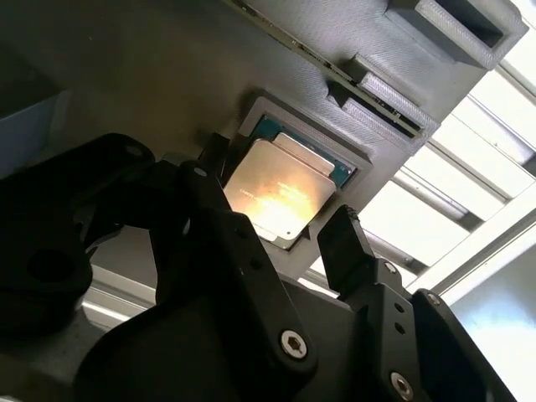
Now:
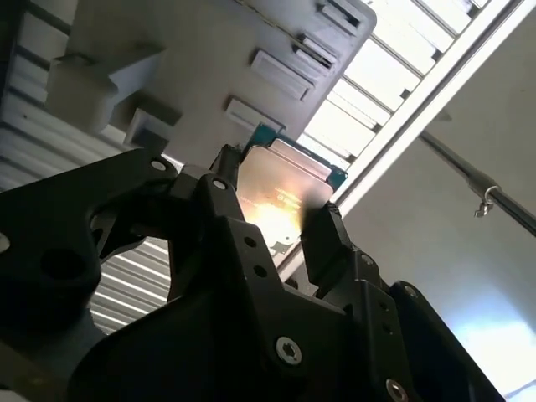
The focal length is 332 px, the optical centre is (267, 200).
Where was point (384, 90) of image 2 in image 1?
[499, 163]
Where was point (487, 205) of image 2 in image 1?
out of view
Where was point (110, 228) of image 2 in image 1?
on the gripper
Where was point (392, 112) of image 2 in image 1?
[505, 198]
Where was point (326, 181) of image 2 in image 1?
moved
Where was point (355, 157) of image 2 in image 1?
[426, 267]
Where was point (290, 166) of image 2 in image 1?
moved
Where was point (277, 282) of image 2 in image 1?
on the gripper
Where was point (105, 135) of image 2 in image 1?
out of view
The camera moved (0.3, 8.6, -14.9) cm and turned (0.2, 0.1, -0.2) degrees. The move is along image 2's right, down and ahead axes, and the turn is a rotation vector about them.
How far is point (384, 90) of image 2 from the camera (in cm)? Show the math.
Match in image 1: (499, 163)
Lens distortion: small
Corrected for the turn = (499, 163) rotated by (-0.2, -0.1, 0.2) degrees = (498, 165)
Shift in x = 498 - 384 = 114 px
Pixels from centre = 498 - 267 = 231 px
Depth = (focal length · move right - pixels from centre · move ahead) / shift = (332 · 0.3 - 231 · (-14.9)) / 114 = (99.6 - (-3441.9)) / 114 = 3541.5 / 114 = 31.1 cm
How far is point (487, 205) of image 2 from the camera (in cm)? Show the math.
Match in image 1: out of view, so can't triangulate
Depth by eye ≈ 47.5 cm
